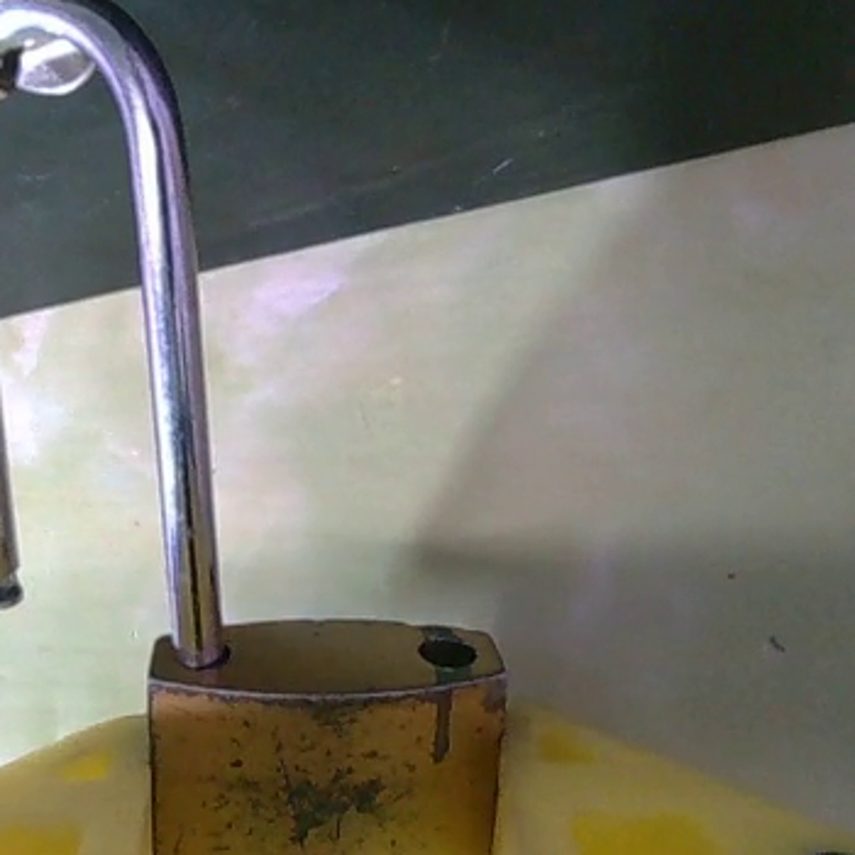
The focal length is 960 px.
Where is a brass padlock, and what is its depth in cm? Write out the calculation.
Pixel: (328, 758)
Edge pixels: (152, 785), (497, 785)
Size in pixels = 497 - 152 = 345 px
Physical size ≈ 2.8 cm
Depth = focal length * physical size / size in pixels = 960 * 2.8 / 345 = 7.8 cm
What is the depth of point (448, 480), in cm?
10.7
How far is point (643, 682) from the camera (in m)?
0.09
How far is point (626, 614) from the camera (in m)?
0.10
